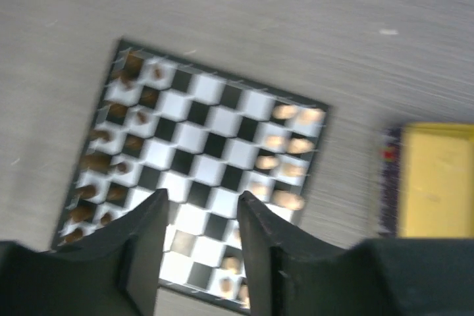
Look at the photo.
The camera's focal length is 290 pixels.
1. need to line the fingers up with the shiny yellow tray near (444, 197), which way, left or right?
Should be right.
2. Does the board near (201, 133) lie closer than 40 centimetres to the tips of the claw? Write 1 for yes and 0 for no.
1
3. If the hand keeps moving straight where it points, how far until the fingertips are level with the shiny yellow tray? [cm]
Something like 11.4 centimetres.
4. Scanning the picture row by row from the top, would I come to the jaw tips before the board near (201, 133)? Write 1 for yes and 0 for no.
0.
